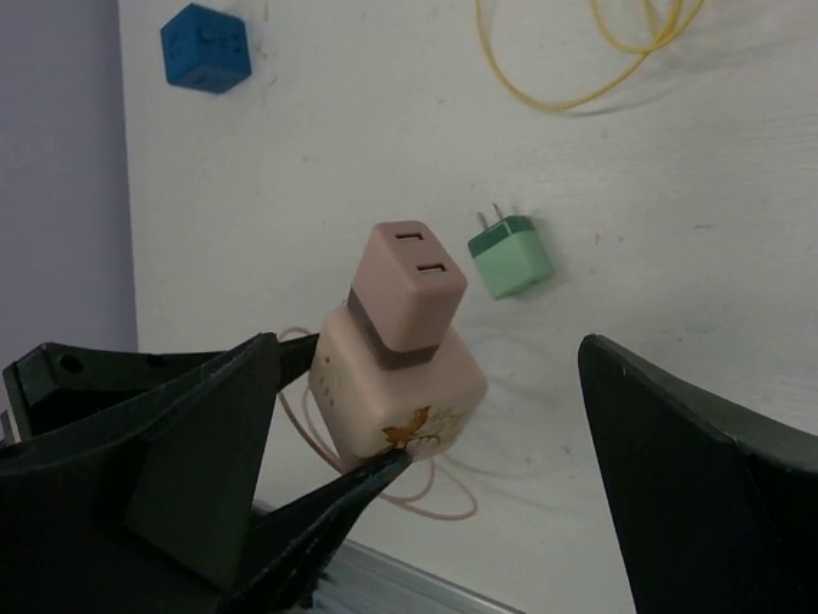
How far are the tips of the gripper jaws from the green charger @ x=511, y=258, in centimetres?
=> 22.3 centimetres.
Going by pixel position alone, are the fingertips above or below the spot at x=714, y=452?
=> Above.
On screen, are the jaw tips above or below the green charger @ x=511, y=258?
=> Below.
